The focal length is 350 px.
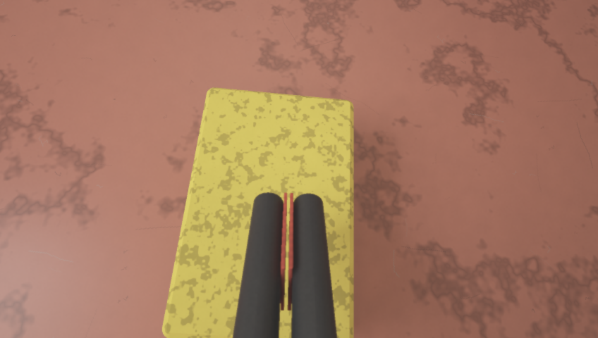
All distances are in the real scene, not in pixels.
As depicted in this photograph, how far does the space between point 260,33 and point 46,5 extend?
0.432ft

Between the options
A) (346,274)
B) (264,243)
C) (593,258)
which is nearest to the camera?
(264,243)

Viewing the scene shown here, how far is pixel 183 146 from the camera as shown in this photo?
18.4 cm

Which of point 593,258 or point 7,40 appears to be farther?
point 7,40

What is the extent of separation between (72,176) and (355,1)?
0.655 feet

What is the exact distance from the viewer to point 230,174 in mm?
142

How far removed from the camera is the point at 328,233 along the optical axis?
13.6 centimetres

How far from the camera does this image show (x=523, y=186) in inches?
7.49

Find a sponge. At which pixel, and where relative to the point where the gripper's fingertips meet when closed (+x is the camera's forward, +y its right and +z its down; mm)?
(226, 189), offset (27, -26, -6)

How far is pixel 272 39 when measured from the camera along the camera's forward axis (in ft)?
0.706

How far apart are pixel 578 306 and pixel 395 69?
0.157 metres

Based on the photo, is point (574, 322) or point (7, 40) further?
point (7, 40)

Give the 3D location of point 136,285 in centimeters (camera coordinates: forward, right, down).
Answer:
(15.7, -7.4, 5.3)

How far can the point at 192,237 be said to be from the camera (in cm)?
13.2

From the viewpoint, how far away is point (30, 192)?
0.168 meters

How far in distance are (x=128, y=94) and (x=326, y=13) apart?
133 mm

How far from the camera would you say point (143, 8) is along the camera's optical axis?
216 millimetres

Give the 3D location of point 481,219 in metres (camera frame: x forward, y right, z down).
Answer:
(0.181, 0.096, 0.026)
